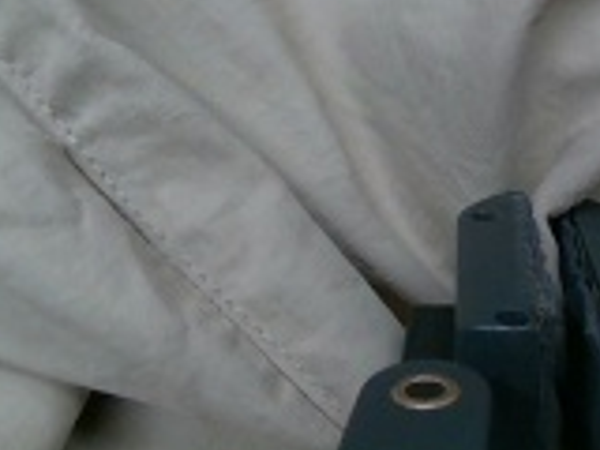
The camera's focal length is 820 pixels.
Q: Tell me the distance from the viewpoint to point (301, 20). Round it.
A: 14 cm.
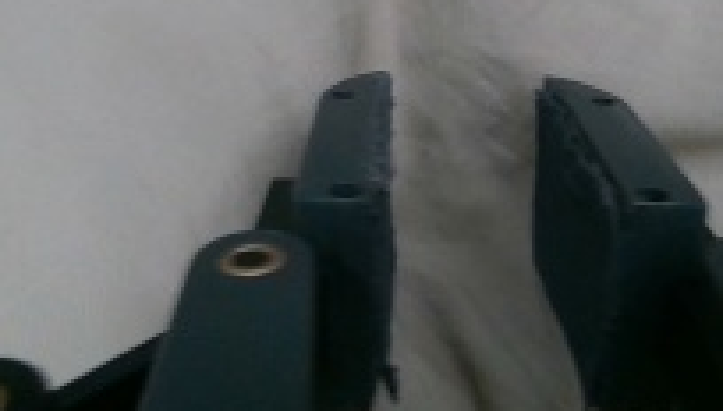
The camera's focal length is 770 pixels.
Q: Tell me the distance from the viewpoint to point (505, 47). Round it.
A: 10 cm.
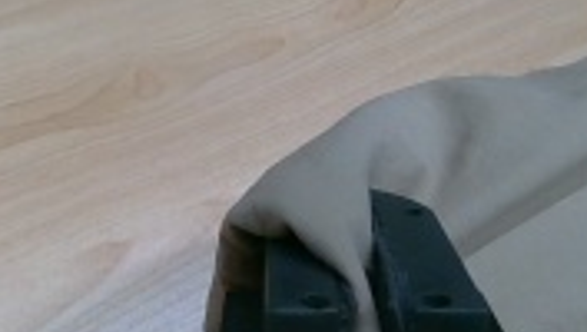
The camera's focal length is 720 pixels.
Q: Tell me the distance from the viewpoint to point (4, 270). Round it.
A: 20 cm.
